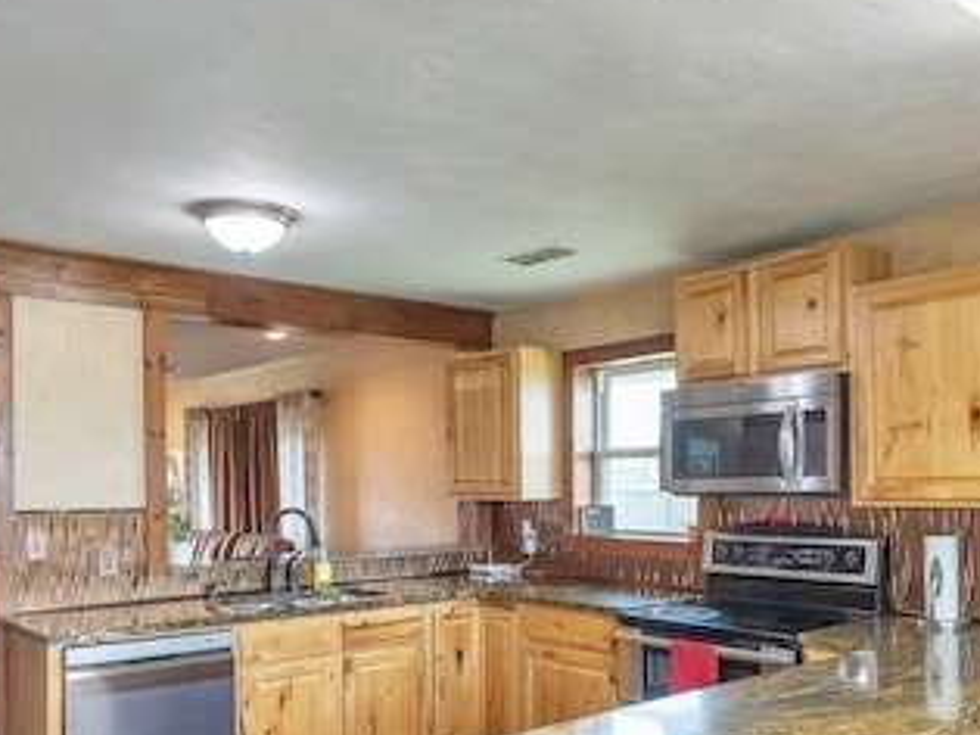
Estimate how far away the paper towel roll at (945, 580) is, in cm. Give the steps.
Edge pixels: (942, 533), (943, 627)
True size ≈ 31.4 cm
Apparent size = √((943 − 942)² + (627 − 533)²) = 94 px
Focal length ≈ 930 px
Depth = focal length × true size ÷ apparent size = 930 × 31.4 ÷ 94 = 310.7 cm
